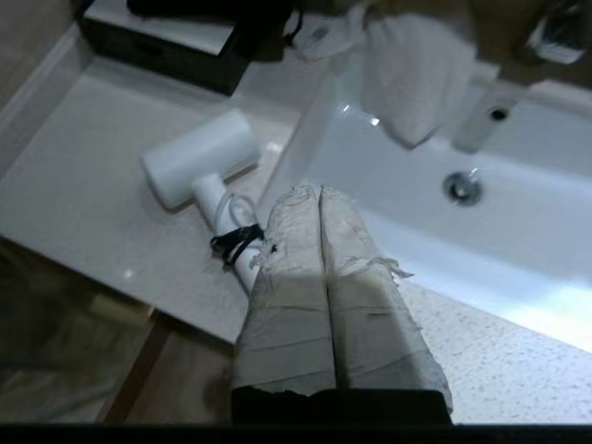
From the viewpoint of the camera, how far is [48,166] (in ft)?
1.695

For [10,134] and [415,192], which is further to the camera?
[415,192]

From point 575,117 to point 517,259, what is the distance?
0.773ft

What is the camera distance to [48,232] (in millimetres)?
475

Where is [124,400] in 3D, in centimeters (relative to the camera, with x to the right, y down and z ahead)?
(-39.5, 41.1, 90.6)

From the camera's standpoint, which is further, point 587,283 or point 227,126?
point 587,283

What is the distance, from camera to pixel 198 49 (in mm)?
515

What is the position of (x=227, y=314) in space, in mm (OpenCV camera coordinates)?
(-76, 101, 436)

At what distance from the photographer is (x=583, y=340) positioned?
62.7cm

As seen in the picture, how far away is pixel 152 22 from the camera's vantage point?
1.745 ft

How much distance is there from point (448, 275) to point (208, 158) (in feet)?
1.440

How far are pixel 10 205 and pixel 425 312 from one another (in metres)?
0.513

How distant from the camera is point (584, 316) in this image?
64.3 centimetres

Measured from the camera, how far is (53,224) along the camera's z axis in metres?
0.480

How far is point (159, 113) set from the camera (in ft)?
1.813

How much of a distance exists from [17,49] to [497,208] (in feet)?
2.505

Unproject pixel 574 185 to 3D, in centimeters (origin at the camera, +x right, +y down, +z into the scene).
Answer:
(48.5, -6.3, 71.7)

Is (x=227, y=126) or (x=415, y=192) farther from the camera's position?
(x=415, y=192)

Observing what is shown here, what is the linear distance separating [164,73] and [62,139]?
16.8 cm

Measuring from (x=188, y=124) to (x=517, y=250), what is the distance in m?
0.563

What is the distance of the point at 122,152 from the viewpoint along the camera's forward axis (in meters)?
0.525
